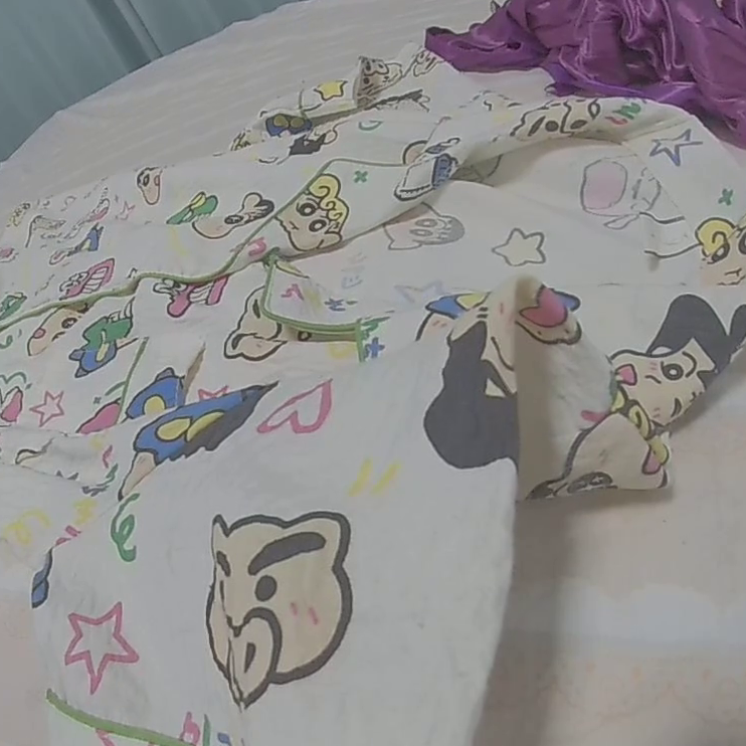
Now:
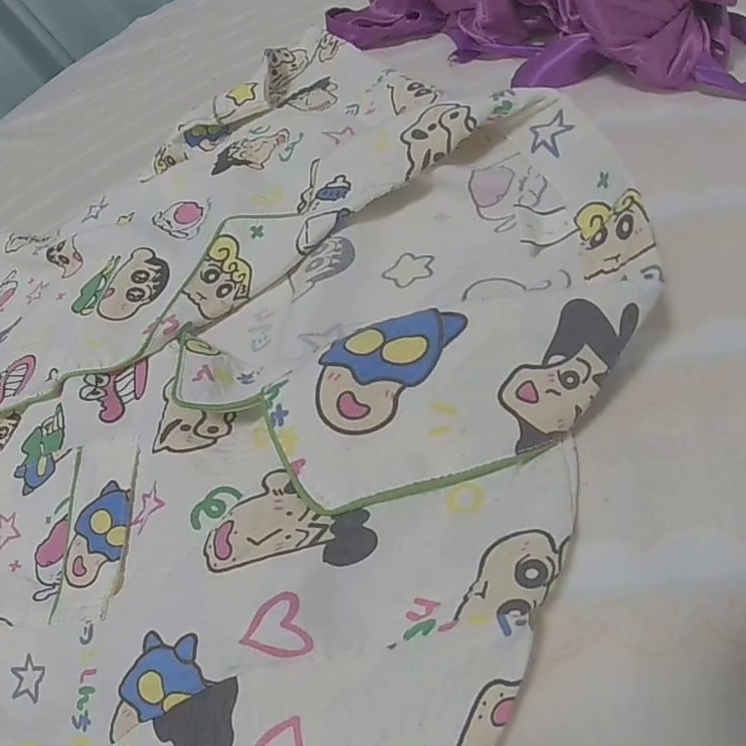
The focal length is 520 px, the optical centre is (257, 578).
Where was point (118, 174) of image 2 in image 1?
[197, 151]
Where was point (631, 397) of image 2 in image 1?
[721, 433]
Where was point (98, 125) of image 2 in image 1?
[177, 112]
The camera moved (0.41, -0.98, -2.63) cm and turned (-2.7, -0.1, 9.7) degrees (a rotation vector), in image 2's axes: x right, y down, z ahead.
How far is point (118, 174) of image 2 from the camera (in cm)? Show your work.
Same point in image 1: (197, 151)
Lens distortion: too large to triangulate
Depth ≈ 39.2 cm
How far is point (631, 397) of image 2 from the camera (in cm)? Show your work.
Same point in image 1: (721, 433)
Lens distortion: too large to triangulate
Depth ≈ 14.1 cm
